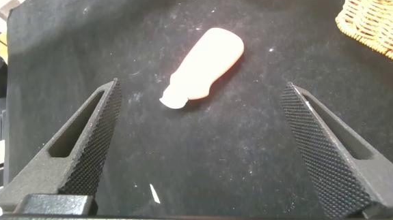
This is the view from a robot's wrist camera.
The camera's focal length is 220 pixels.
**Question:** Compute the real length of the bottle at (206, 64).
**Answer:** 11.8 cm

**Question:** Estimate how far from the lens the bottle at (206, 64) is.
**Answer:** 26.3 cm

